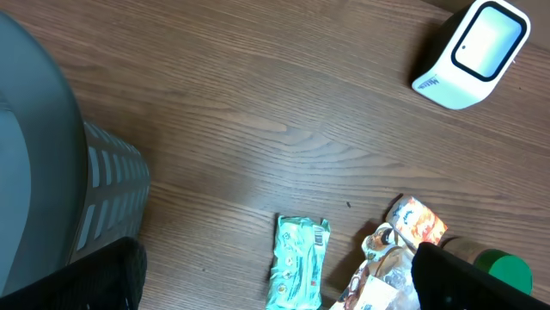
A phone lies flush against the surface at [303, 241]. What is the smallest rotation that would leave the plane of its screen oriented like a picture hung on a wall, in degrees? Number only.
78
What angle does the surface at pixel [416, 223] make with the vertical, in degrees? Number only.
88
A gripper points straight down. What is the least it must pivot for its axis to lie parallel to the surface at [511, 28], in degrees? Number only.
71
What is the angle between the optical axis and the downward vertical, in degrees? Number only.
8
